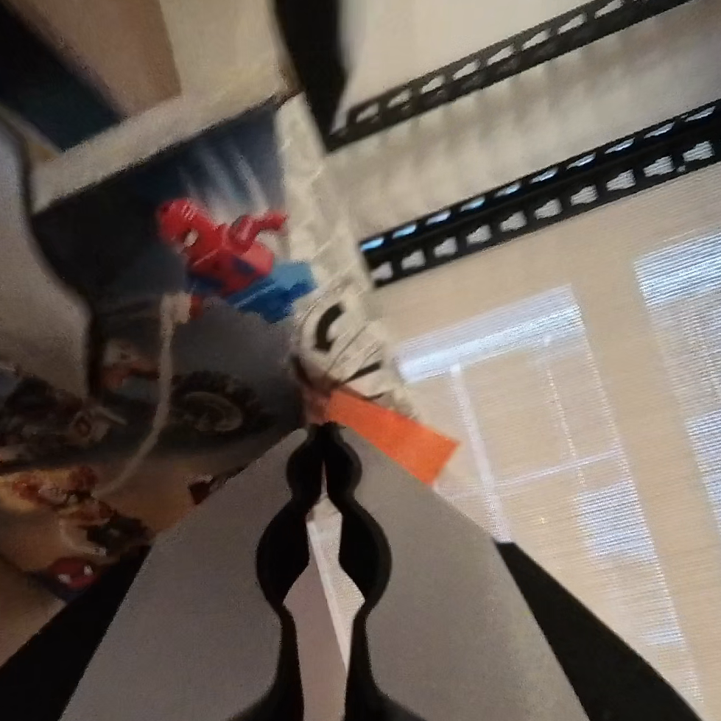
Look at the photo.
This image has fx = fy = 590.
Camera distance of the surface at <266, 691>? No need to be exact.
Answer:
0.06 meters
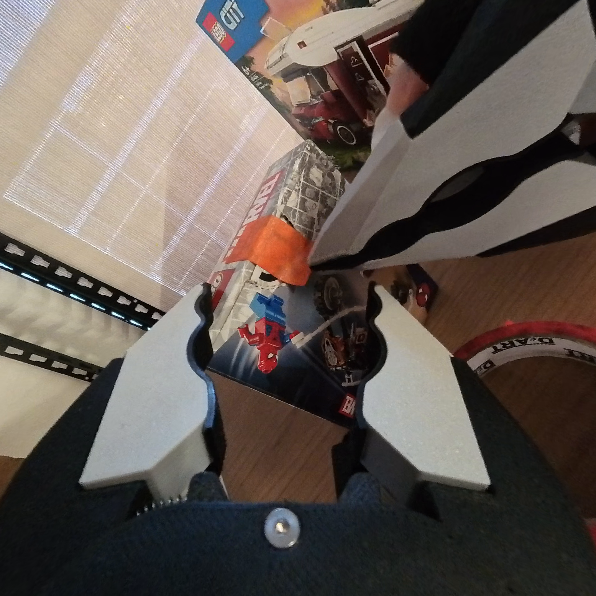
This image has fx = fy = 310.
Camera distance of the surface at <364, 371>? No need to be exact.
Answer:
0.19 meters
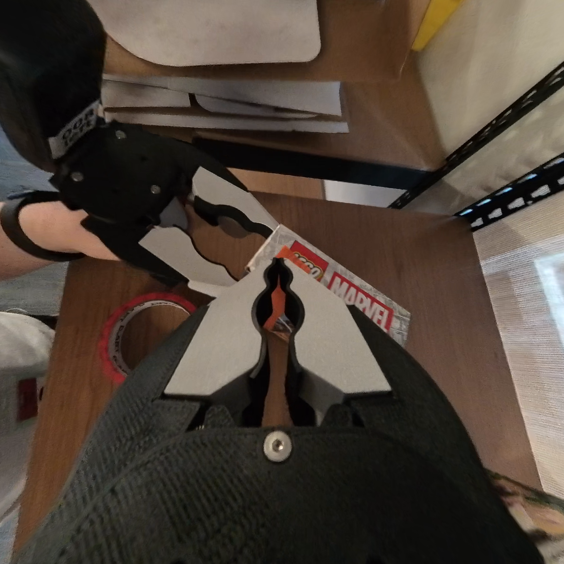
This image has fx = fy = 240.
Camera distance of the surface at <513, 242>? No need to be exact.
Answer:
0.37 meters
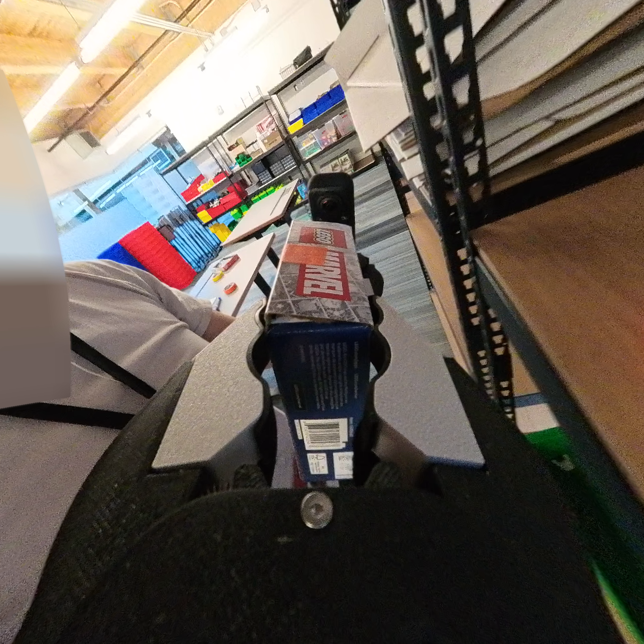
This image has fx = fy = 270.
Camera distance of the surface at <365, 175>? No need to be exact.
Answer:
4.86 meters
